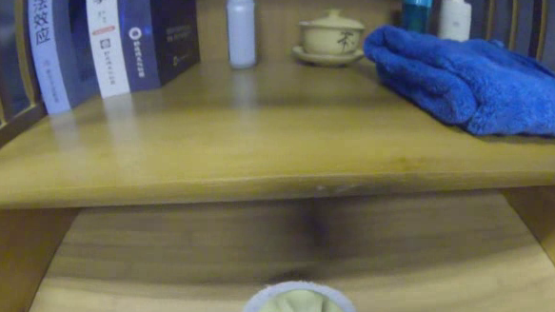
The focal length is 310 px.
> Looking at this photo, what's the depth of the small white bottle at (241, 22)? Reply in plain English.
About 0.321 meters from the camera.
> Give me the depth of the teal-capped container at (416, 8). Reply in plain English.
0.334 meters from the camera.
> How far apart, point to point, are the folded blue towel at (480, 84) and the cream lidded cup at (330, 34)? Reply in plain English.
roughly 0.203 meters
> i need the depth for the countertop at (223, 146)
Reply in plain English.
I'd say 0.169 meters.
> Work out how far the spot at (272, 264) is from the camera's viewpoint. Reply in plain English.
The camera is 0.232 meters from the spot at (272, 264).
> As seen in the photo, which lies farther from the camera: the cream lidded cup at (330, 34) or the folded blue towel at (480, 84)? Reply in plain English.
The cream lidded cup is deeper.
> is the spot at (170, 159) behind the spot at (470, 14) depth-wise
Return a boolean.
False
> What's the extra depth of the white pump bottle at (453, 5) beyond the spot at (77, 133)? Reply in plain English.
0.122 meters, approximately.
